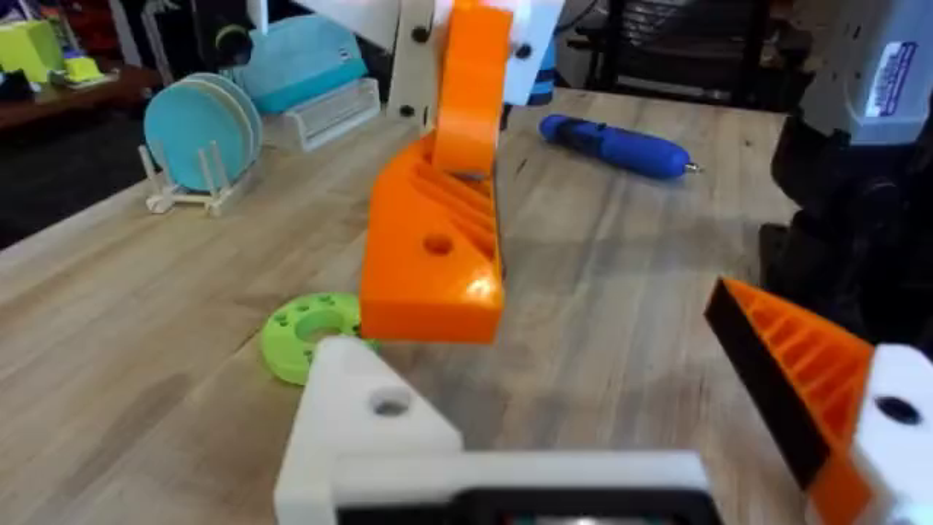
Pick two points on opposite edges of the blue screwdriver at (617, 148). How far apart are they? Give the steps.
True span: about 4.3 cm
Edges: (613, 163), (624, 130)
Span in the image = sqrt((624 - 613)^2 + (163 - 130)^2) = 35 px
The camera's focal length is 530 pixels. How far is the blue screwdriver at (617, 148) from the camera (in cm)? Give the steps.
Depth = focal length * true span / span in the image = 530 * 4.3 / 35 = 65.1 cm
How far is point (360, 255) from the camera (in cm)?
51.9
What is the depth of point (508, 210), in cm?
59.0
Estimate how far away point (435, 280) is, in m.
0.13
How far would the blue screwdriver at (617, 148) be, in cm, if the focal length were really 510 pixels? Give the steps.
Depth = focal length * true span / span in the image = 510 * 4.3 / 35 = 62.7 cm
